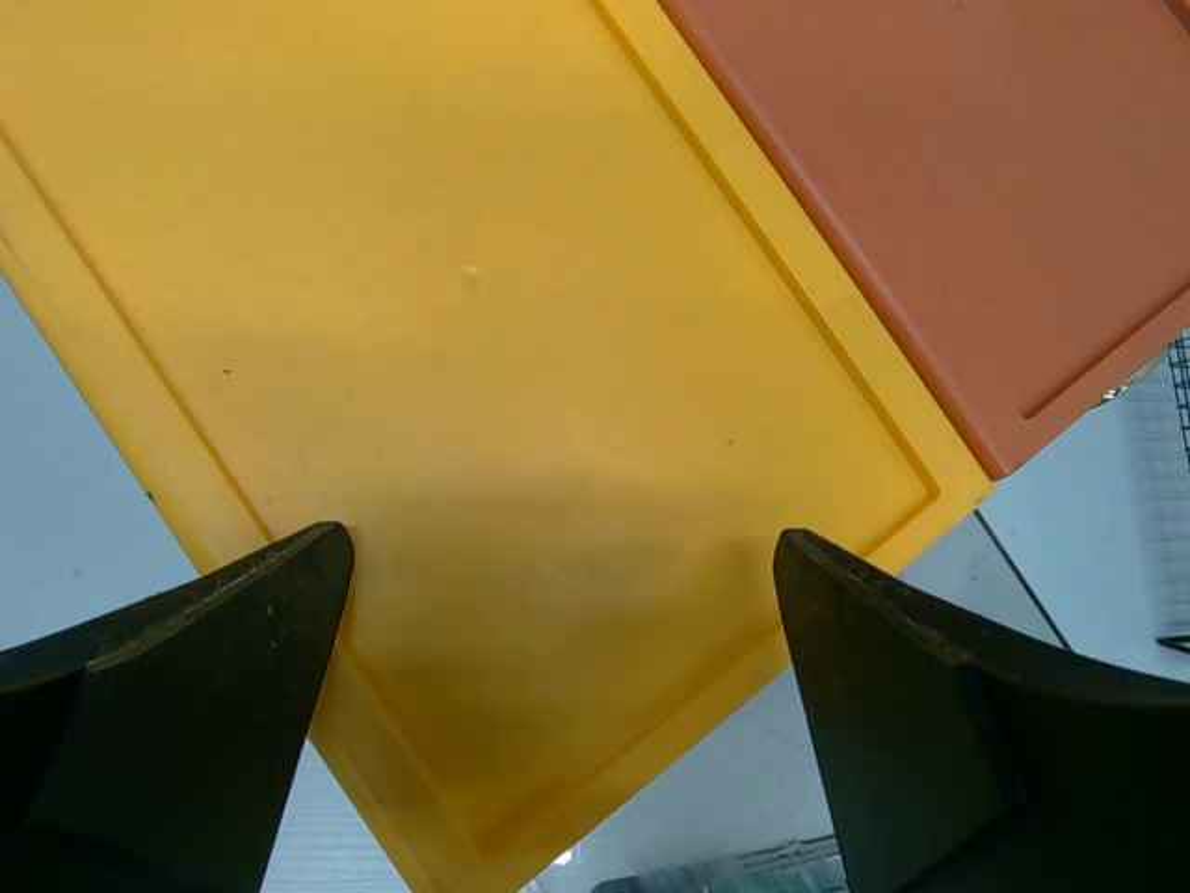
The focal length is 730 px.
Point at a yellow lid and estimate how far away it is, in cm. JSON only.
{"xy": [452, 278], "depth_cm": 16.7}
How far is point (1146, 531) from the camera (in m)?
0.462
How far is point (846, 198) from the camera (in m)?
0.189
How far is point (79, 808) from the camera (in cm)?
7.2
